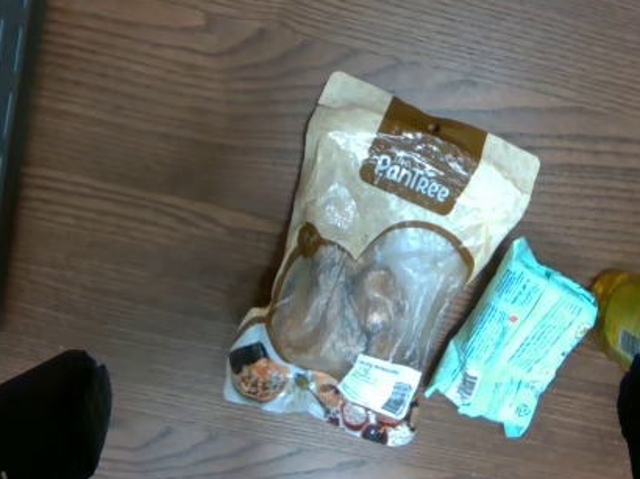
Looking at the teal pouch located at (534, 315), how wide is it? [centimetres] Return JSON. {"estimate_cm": 7.0}
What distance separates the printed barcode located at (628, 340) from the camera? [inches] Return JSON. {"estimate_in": 12.4}
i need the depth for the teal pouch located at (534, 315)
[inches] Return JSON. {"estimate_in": 13.3}
